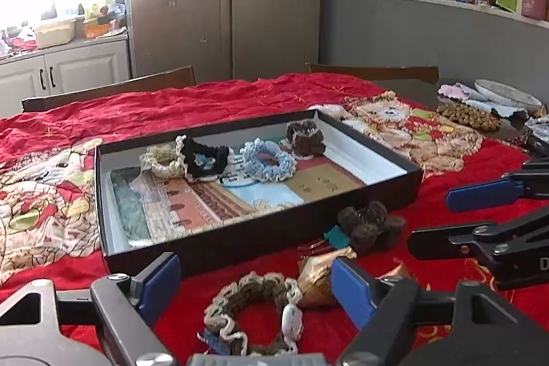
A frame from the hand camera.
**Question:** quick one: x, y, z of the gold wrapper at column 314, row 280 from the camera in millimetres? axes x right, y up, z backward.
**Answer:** (38, -73, -232)

